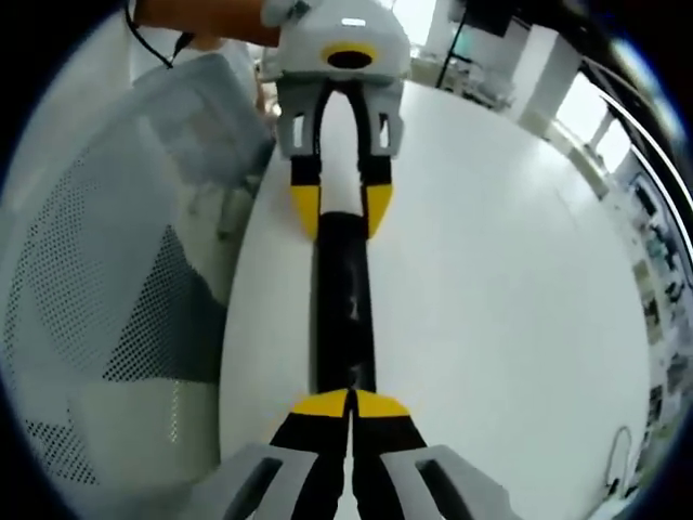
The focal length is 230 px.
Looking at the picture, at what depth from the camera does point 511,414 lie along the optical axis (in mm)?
137

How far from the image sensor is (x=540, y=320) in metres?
0.182

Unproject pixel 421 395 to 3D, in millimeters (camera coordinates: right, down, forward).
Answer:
(53, 86, 143)

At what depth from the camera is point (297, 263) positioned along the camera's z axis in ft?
0.586

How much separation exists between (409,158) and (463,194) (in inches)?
3.33

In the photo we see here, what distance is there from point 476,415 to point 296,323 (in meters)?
0.161

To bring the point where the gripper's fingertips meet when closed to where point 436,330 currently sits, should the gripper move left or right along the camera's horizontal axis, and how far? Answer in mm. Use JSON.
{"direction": "right", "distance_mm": 58}

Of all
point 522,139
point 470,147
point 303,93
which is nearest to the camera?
point 303,93

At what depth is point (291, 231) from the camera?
0.629ft

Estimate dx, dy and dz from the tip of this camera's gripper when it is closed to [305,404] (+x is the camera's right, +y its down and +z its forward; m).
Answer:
(-0.029, -0.002, -0.044)

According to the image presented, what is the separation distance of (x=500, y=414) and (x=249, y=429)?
7.79 inches

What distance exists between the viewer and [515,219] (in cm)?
24.8

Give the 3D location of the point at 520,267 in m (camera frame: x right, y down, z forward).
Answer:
(0.198, -0.011, 0.210)

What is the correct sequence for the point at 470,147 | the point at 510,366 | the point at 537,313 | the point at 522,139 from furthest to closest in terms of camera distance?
the point at 522,139 → the point at 470,147 → the point at 537,313 → the point at 510,366

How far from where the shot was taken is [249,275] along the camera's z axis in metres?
0.169

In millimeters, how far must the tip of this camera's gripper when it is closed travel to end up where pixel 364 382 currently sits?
11

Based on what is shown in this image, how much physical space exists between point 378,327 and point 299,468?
0.124 metres

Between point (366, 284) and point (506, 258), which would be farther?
point (506, 258)

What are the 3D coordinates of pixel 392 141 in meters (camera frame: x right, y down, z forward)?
(0.033, -0.100, 0.147)

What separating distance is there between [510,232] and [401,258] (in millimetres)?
170

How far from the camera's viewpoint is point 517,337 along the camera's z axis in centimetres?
17.1

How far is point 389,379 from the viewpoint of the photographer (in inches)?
5.77

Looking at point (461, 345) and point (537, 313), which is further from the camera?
point (537, 313)

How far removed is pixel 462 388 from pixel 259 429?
151mm

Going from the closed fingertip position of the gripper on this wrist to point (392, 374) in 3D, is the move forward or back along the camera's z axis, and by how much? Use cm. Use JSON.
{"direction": "forward", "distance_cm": 2.1}

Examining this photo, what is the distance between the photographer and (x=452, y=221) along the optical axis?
0.730 ft

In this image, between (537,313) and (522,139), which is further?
(522,139)
